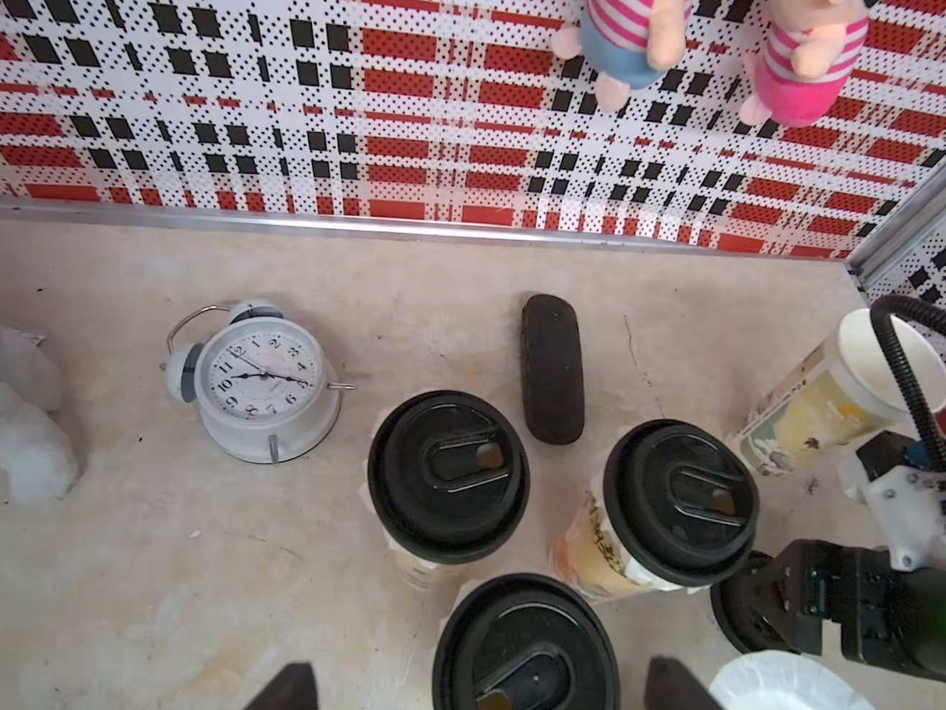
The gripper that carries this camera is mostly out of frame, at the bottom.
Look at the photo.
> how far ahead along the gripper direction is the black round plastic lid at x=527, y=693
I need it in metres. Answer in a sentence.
Only counting the approach direction, the black round plastic lid at x=527, y=693 is forward of the fingertip plane by 0.074 metres.
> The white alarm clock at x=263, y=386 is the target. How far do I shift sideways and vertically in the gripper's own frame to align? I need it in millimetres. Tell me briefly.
You'd move 182 millimetres left and 81 millimetres down.
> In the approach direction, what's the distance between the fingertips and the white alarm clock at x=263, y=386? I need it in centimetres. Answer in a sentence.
The fingertips would draw even with the white alarm clock at x=263, y=386 after a forward move of 31.2 centimetres.
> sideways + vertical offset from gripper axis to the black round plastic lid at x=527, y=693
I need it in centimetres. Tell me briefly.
Move 2.1 centimetres right and 11.0 centimetres down.
